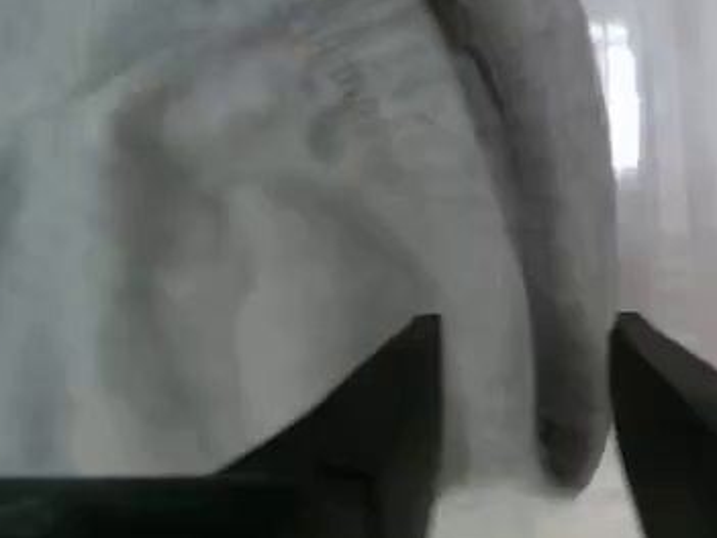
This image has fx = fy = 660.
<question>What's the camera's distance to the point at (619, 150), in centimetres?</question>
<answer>13.4</answer>
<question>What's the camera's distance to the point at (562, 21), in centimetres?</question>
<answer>12.2</answer>
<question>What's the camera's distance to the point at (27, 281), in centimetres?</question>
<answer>15.8</answer>
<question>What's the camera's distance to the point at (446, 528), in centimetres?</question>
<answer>14.9</answer>
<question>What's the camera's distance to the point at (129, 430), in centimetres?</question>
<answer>15.8</answer>
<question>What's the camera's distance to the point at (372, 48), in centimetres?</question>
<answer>13.2</answer>
